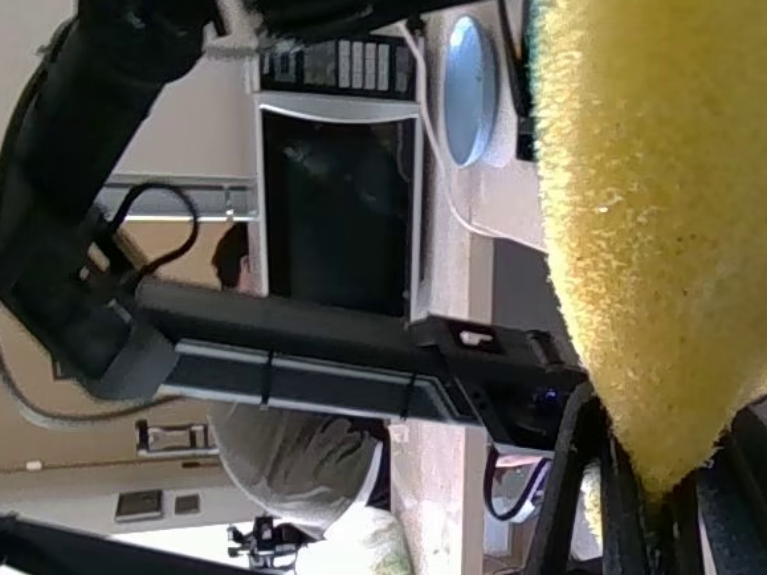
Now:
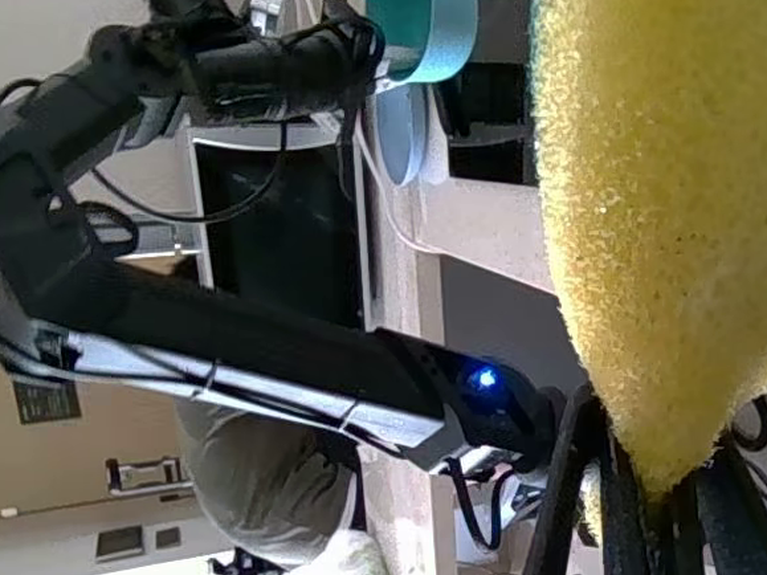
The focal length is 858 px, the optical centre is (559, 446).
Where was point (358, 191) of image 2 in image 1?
[416, 170]
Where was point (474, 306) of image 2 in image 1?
[527, 291]
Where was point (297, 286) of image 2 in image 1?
[347, 260]
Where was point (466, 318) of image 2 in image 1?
[514, 304]
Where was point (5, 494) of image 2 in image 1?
[32, 449]
